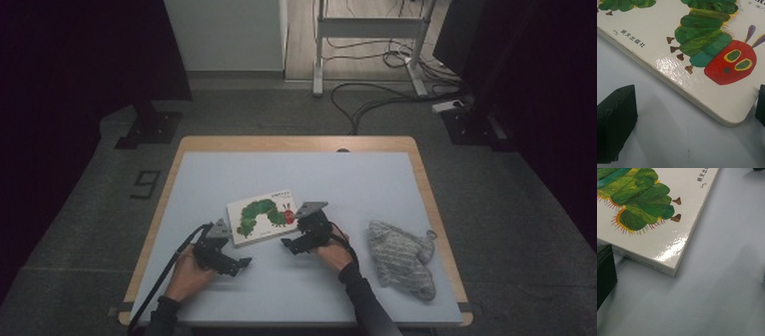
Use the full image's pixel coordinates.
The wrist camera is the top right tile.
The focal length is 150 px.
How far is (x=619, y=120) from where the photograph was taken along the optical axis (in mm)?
68

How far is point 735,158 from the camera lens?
0.089 metres

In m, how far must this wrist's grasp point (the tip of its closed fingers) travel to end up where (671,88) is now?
0.017

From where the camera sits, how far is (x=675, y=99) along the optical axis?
108 mm

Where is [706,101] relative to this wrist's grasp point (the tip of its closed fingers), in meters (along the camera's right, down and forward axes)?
(0.004, 0.004, -0.025)

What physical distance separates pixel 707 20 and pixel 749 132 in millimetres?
86

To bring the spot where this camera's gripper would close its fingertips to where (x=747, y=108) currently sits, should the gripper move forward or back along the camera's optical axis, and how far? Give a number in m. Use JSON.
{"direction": "back", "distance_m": 0.027}

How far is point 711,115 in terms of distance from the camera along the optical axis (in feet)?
0.308

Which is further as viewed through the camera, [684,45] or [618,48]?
[618,48]

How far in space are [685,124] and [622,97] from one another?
0.045 metres

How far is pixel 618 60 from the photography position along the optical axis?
0.126m

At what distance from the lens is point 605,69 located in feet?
0.401

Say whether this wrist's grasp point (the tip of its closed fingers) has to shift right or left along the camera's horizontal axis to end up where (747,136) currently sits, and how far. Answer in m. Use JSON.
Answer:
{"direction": "right", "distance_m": 0.031}

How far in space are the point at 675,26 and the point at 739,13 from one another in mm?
55

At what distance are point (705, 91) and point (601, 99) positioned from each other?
75 mm

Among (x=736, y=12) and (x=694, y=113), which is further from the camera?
(x=736, y=12)

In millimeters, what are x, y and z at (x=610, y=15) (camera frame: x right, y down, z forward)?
(-56, -54, 120)

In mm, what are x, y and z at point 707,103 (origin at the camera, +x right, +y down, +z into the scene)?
(15, 11, 86)

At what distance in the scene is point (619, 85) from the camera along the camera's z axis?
0.115 meters

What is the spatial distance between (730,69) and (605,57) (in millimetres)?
101

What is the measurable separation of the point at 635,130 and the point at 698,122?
0.041 m

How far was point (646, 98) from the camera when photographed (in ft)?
0.358

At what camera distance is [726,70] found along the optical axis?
9.6 centimetres

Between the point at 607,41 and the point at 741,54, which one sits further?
the point at 607,41

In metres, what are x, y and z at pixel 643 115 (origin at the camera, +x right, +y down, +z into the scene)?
(-0.025, 0.021, 0.103)
